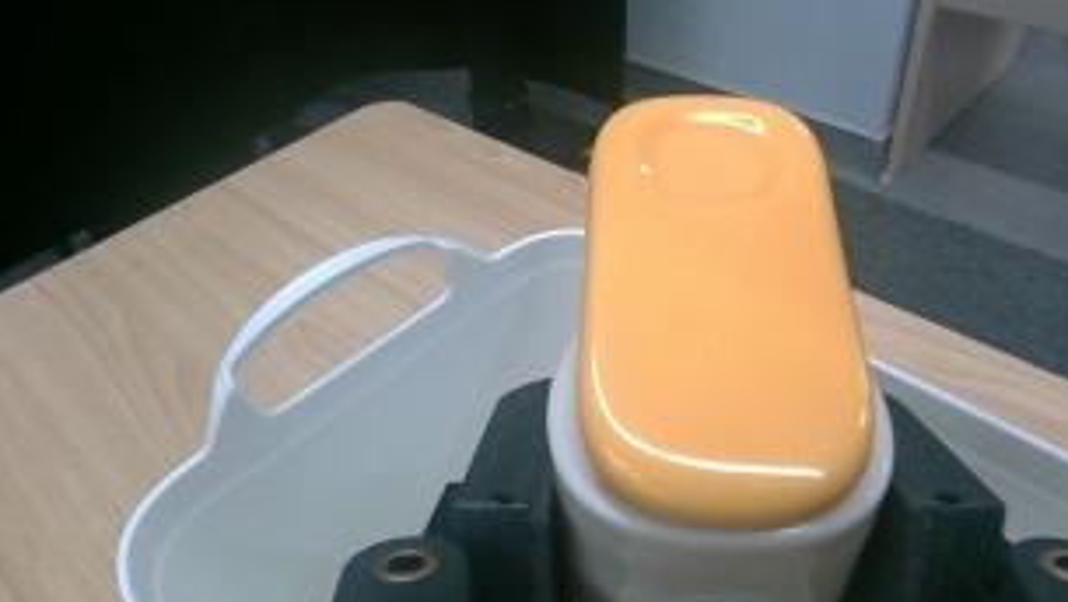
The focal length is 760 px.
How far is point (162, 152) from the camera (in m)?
1.232
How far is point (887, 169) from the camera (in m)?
1.485
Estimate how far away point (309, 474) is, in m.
0.230
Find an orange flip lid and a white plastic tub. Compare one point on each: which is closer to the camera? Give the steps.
Orange flip lid: pixel (726, 421), depth: about 7.0 cm
White plastic tub: pixel (313, 477), depth: about 23.1 cm
Compare the depths: 7.0 < 23.1
Answer: orange flip lid
